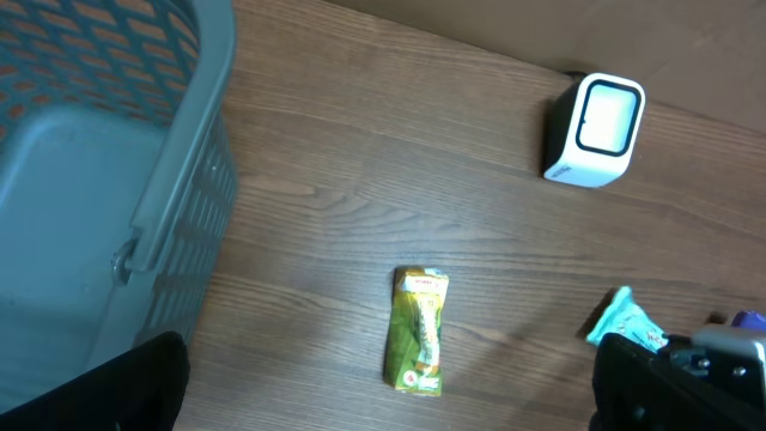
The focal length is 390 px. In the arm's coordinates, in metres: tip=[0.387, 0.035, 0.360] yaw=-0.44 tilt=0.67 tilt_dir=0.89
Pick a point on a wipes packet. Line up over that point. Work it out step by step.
Wipes packet: pixel (413, 352)
Spot straight below the gripper: (324, 305)
Error right in the picture ≈ 0.095 m
Error up in the picture ≈ -0.048 m
Picture right, in the arm's axes = (cos(yaw), sin(yaw)) = (cos(-0.44), sin(-0.44)) = (0.905, -0.426)
Picture up, in the arm's axes = (-sin(yaw), cos(yaw)) = (0.426, 0.905)
Move = error right · picture right + error up · picture up = 0.095 · (0.905, -0.426) + (-0.048) · (0.426, 0.905) = (0.066, -0.084) m
New position = tip + move = (0.387, 0.035) + (0.066, -0.084) = (0.453, -0.049) m
Distance to move = √(0.066² + (-0.084)²) = 0.107 m
Lined up to begin with (within 0.02 m)? 0.107 ≥ 0.02, so no
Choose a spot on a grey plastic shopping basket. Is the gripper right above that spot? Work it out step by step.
Grey plastic shopping basket: pixel (117, 175)
Spot straight below the gripper: (324, 305)
Error right in the picture ≈ -0.230 m
Error up in the picture ≈ 0.139 m
Picture right, in the arm's axes = (cos(yaw), sin(yaw)) = (cos(-0.44), sin(-0.44)) = (0.905, -0.426)
Picture up, in the arm's axes = (-sin(yaw), cos(yaw)) = (0.426, 0.905)
Move = error right · picture right + error up · picture up = -0.230 · (0.905, -0.426) + 0.139 · (0.426, 0.905) = (-0.149, 0.224) m
New position = tip + move = (0.387, 0.035) + (-0.149, 0.224) = (0.238, 0.259) m
Distance to move = √((-0.149)² + 0.224²) = 0.269 m
Lined up (within 0.02 m)? 0.269 ≥ 0.02, so no
